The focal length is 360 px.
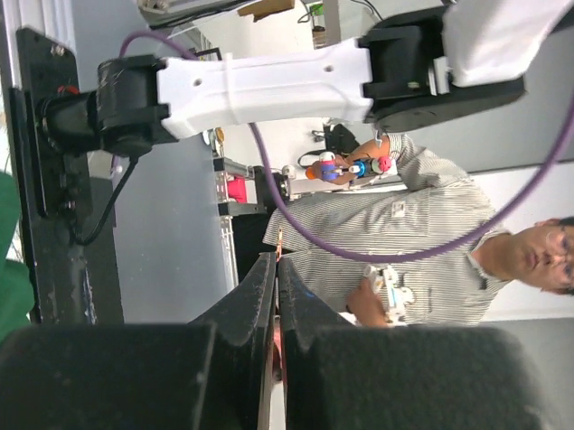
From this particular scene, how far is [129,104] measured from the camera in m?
0.325

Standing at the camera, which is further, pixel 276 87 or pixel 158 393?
pixel 276 87

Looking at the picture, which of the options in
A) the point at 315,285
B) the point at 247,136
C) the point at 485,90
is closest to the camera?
the point at 485,90

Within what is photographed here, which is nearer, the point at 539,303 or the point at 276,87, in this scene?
the point at 276,87

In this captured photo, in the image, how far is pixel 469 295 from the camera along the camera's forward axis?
3.099 ft

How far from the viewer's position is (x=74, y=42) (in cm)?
42.1

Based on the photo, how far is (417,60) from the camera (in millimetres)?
317

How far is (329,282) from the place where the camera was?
99.7cm

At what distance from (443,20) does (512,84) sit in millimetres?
80

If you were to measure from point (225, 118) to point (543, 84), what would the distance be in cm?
283.4

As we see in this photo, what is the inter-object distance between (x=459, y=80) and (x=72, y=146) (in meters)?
0.383

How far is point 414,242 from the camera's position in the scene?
958 mm

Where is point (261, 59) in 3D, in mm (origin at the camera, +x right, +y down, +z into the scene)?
(-23, -145, 329)

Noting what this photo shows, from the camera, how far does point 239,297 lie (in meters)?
0.094

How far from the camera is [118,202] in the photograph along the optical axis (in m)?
0.475

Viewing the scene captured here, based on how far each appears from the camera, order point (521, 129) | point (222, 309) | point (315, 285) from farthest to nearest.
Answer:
point (521, 129) → point (315, 285) → point (222, 309)

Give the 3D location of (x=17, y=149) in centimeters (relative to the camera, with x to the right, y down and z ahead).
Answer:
(-25.9, -6.3, 33.2)

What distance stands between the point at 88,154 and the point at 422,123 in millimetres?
378

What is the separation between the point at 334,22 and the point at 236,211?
1.543ft

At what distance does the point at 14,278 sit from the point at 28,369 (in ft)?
0.909

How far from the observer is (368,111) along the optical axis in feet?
1.093

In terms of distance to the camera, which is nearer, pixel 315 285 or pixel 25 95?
pixel 25 95

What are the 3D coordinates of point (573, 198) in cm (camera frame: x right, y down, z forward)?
(188.8, -11.0, 234.8)
